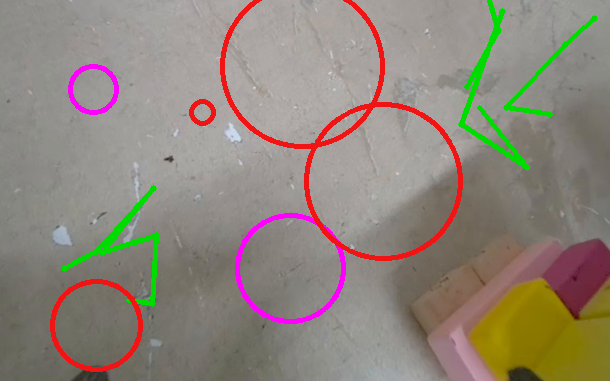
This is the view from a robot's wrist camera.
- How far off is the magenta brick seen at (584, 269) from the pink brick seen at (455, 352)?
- about 2.0 inches
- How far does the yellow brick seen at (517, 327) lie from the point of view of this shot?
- about 5.3 inches
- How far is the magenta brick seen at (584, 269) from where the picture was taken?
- about 5.8 inches
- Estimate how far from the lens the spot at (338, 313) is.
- about 6.6 inches
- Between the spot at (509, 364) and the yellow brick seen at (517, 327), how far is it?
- about 0.4 inches
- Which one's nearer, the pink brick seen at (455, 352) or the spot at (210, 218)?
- the pink brick seen at (455, 352)
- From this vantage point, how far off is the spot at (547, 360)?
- about 5.1 inches
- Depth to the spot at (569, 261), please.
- about 6.0 inches
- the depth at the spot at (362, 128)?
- about 7.8 inches
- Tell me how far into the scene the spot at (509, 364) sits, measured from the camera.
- about 5.3 inches
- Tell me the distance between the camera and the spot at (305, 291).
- about 6.6 inches
